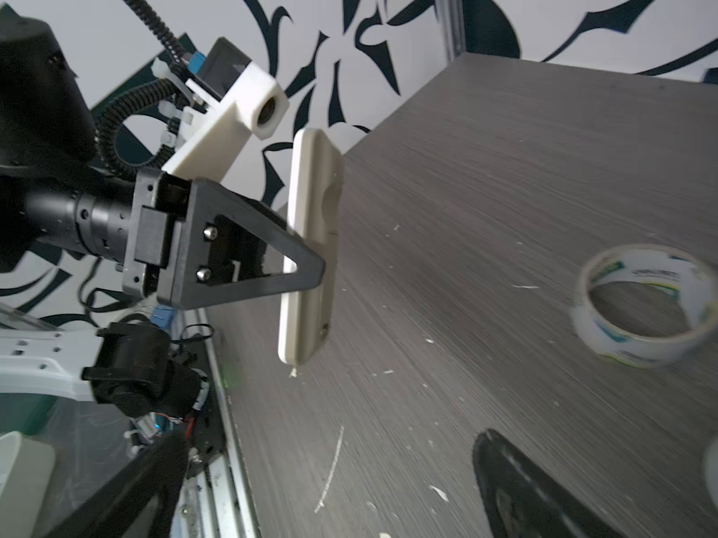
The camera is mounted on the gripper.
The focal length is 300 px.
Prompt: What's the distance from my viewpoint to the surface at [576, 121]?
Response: 45.3 centimeters

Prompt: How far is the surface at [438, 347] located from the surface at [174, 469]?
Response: 30.6 centimeters

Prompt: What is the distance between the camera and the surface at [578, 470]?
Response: 25.5 centimeters

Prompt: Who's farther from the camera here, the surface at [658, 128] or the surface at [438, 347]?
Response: the surface at [658, 128]

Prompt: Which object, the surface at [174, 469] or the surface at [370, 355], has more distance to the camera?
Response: the surface at [370, 355]

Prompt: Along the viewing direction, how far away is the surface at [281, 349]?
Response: 17.7 centimeters

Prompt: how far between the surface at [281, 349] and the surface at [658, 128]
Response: 50.5 centimeters

